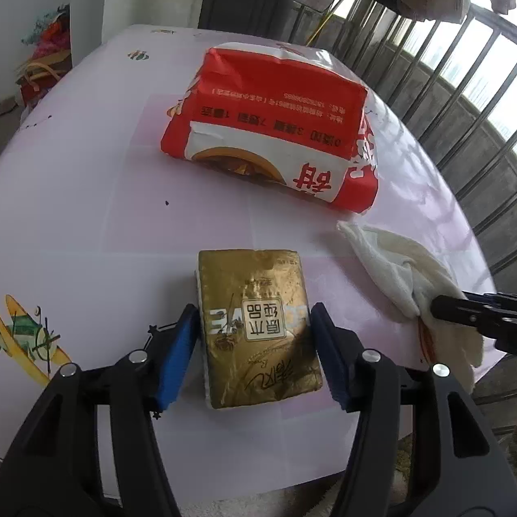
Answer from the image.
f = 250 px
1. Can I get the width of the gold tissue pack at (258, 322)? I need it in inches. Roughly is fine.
2
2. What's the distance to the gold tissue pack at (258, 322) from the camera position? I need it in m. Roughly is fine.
0.10
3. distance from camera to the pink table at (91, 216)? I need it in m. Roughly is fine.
0.14
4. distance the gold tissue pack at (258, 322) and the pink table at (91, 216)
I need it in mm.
126
